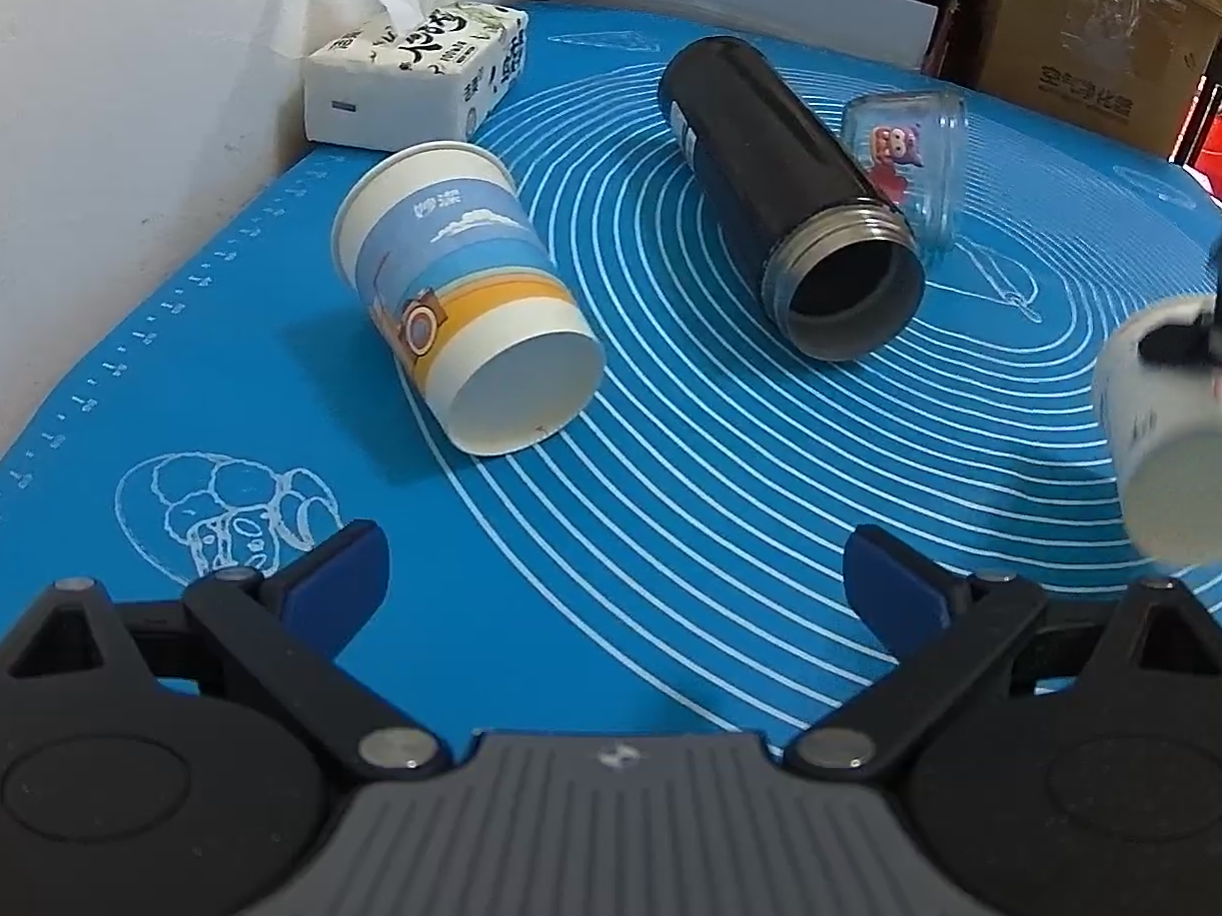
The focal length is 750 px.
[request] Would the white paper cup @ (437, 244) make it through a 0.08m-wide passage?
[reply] Yes
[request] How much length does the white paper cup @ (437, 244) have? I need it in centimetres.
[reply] 10.2cm
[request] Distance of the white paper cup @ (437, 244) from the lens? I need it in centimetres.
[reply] 20.9cm
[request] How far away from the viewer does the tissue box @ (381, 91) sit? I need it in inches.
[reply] 13.5in
